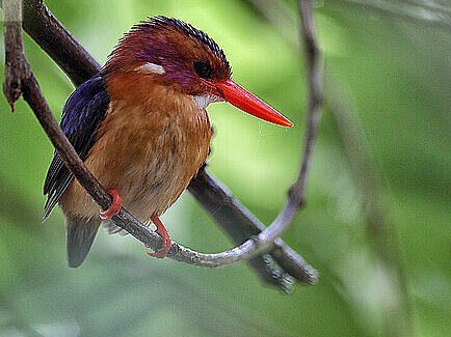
1. What depth would a depth sensor at the camera report for pixel (431,13) in mm? No need to be exact.
about 433 mm
2. Depth reading at the kingfisher bird @ (144,128) in mm? No need to be exact.
about 318 mm
3. What distance separates pixel (168,146) from the camera in mm? No need to be exact.
about 318 mm
4. For the log: distance between pixel (168,146) and the kingfisher bird @ (144,128) in mm? No need to be exact.
about 9 mm
5. What distance is pixel (114,66) from the camera at in mm? No need to be exact.
about 318 mm
